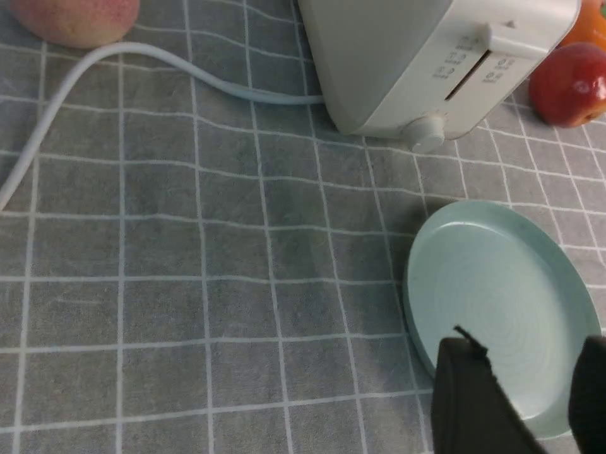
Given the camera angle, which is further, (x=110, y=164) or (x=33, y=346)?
(x=110, y=164)

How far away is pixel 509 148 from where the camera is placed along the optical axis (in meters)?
0.577

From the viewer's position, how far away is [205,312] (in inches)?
13.43

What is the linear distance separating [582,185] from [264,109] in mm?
378

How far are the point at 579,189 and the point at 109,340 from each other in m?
0.509

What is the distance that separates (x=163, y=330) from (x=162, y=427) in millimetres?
52

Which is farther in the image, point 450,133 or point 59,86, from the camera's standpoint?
point 450,133

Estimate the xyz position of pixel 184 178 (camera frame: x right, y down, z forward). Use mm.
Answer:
(-77, -32, 373)

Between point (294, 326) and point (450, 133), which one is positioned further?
point (450, 133)

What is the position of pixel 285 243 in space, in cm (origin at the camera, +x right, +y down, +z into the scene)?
(-1.2, 1.1, 39.2)

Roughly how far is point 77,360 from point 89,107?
0.159m

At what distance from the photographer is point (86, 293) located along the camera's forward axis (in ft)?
1.025

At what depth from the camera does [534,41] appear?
0.371 metres

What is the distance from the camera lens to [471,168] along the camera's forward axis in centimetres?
53.3

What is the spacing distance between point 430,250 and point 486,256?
62mm

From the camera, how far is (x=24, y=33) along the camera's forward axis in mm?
360

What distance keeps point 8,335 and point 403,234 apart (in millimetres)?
283

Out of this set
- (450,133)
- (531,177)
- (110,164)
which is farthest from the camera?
(531,177)

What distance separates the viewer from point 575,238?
1.857 feet

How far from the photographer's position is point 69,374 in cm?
29.1

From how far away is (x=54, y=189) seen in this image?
1.074ft

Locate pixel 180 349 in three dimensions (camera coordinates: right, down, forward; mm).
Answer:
(-70, 70, 325)

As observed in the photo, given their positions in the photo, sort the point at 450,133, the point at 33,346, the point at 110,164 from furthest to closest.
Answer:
the point at 450,133 → the point at 110,164 → the point at 33,346
